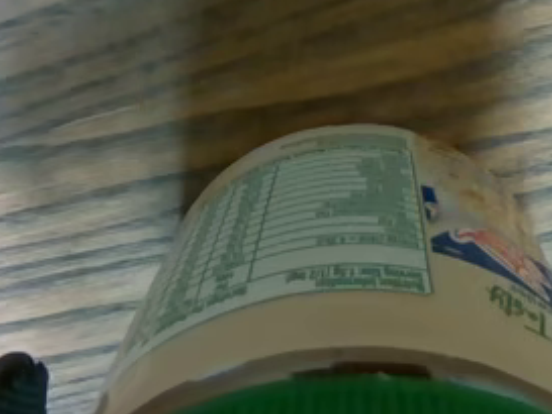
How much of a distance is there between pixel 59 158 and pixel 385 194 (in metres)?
0.062

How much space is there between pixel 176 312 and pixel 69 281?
6.1 cm

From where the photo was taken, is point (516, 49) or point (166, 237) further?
point (166, 237)

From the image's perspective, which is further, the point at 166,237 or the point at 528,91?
the point at 166,237

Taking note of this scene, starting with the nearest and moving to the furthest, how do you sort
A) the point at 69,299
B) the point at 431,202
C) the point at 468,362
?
the point at 468,362, the point at 431,202, the point at 69,299

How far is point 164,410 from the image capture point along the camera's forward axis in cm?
6.6

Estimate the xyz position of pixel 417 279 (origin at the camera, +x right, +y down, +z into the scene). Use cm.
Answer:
(1.6, 0.8, 7.3)

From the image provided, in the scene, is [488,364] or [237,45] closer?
[488,364]

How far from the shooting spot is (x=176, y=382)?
0.225 ft

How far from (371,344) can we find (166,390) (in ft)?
0.067

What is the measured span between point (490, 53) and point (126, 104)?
6.2 cm

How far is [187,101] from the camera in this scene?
0.375 feet

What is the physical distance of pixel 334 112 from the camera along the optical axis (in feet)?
0.368

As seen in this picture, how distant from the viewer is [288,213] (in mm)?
87

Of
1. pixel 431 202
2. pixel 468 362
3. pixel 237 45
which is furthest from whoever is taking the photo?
pixel 237 45

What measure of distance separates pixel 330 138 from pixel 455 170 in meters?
0.021

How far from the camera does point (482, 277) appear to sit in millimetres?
76

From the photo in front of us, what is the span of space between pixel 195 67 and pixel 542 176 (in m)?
0.064

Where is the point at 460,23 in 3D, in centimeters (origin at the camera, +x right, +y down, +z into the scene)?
(3.0, -3.0, 10.2)

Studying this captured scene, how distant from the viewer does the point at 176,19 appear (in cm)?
10.7

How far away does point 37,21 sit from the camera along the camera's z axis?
0.110 meters

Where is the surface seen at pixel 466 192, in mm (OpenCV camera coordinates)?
(28, -2, 95)

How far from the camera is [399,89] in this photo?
0.358 ft
